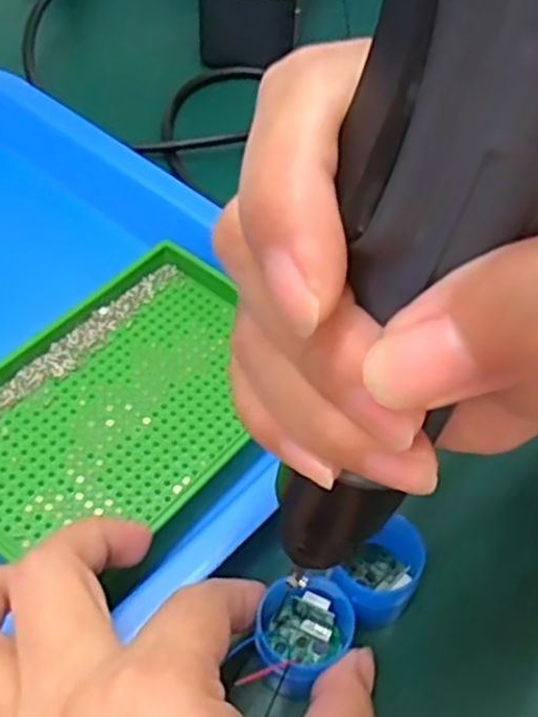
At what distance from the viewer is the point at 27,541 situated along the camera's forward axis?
26.0 centimetres

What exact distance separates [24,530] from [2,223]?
0.188m

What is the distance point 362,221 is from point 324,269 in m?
0.012

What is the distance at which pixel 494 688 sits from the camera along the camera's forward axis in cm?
26.5

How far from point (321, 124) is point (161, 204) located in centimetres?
24.0

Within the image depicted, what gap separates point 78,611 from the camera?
0.198 m

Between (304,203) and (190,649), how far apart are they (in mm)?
112

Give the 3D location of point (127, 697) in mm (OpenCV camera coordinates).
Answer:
(-30, 73, 171)

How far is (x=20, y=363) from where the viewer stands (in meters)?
0.302

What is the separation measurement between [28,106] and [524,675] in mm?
331

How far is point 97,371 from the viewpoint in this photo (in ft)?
1.004

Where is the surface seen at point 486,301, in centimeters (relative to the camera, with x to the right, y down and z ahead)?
(3.4, -0.9, 12.3)

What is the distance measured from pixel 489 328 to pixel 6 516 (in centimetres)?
19.5

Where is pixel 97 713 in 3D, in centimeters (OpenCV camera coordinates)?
(-3.7, 7.7, 17.2)

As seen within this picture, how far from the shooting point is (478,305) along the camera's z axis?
0.407 feet

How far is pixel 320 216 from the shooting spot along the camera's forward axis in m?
0.125

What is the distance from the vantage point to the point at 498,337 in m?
0.123

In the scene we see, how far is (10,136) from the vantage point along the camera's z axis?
0.407m
